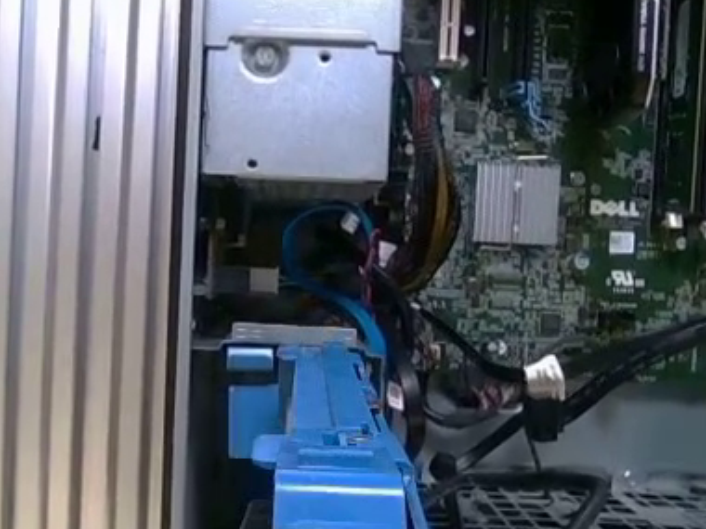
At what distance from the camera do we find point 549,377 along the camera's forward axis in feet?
0.910

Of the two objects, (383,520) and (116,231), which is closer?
(383,520)

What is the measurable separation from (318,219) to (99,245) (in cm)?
14.8

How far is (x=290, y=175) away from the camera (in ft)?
0.814

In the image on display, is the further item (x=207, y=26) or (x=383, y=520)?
(x=207, y=26)

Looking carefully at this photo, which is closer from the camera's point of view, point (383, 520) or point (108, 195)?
point (383, 520)

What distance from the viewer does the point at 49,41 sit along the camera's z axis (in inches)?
15.73

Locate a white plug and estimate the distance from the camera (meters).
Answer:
(545, 379), 0.278 meters

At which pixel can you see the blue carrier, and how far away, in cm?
(342, 500), 10.8 cm

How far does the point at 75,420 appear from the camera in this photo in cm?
39.6

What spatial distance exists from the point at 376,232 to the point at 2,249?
222 mm

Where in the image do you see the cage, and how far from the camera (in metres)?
(547, 507), 0.375 metres

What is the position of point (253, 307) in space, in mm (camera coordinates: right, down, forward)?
(-42, 18, 302)

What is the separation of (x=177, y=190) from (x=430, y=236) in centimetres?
12.8

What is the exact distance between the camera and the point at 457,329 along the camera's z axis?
0.408m

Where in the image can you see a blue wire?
(292,244)

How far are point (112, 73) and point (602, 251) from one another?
0.284 m

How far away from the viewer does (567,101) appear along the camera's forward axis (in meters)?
0.404

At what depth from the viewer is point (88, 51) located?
402 mm

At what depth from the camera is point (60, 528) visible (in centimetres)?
39.4

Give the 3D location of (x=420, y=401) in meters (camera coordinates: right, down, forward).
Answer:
(0.027, 0.056, 0.299)
